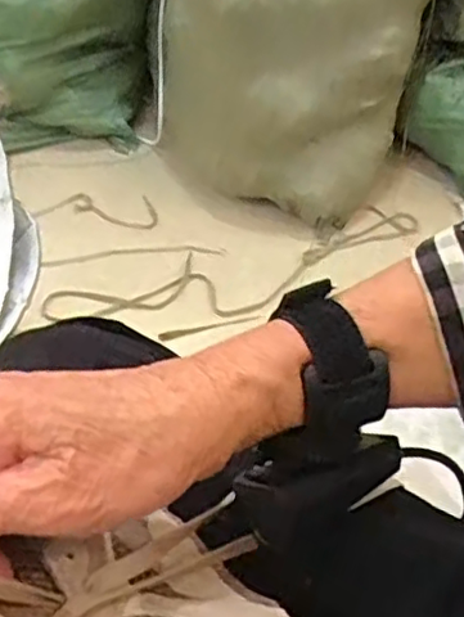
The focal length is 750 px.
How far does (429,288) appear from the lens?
28.9 centimetres

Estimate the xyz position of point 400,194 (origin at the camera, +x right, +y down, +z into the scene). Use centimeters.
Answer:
(26.4, -17.8, 115.9)

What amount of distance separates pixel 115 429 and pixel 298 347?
7.4cm

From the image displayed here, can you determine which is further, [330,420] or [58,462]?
[330,420]

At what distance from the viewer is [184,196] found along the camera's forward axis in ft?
4.032

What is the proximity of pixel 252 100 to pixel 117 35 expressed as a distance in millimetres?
373

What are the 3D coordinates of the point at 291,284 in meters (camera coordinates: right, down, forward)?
(0.088, -0.036, 1.110)

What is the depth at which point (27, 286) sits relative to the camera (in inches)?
17.85

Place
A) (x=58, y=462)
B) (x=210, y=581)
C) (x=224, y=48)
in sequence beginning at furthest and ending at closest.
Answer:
(x=224, y=48) → (x=210, y=581) → (x=58, y=462)

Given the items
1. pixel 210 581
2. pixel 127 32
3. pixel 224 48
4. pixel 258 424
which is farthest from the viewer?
pixel 127 32

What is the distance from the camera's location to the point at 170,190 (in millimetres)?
1256

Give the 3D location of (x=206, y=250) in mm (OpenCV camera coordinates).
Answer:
(-39, -89, 1137)

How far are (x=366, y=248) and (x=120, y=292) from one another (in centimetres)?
37.0

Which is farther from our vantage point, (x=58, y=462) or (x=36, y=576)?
(x=36, y=576)

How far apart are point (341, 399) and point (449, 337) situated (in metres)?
0.049

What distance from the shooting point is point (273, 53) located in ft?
3.219

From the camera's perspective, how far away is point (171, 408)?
25.1 cm

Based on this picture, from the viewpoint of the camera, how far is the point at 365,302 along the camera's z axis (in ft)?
0.938

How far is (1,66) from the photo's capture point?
1.257 m

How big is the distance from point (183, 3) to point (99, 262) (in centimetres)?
41.8

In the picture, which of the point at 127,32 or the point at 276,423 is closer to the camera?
the point at 276,423

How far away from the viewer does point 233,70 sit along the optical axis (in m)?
1.003

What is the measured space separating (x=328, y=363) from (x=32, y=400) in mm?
106
